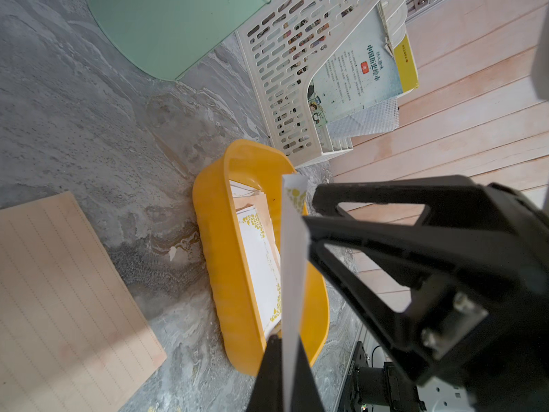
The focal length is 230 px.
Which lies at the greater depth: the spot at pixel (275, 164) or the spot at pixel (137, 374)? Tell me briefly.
The spot at pixel (275, 164) is further away.
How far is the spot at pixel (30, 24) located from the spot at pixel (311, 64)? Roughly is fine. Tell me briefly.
About 32 cm, straight-line.
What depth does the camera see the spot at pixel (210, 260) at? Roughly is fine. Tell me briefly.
Roughly 23 cm.
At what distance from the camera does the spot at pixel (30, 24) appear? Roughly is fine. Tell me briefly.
17 cm or so.
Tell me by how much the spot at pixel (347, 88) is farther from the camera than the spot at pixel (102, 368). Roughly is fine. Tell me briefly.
Approximately 24 cm.
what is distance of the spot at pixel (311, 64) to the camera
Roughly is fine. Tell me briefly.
The camera is 37 cm from the spot at pixel (311, 64).
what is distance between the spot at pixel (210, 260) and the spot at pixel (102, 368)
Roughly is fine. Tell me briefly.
approx 11 cm
